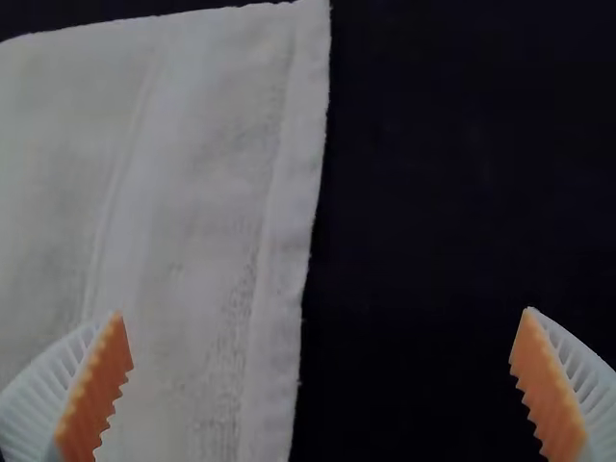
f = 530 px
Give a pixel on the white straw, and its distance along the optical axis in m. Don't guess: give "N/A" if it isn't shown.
N/A

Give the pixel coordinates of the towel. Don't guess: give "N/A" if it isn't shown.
column 182, row 212

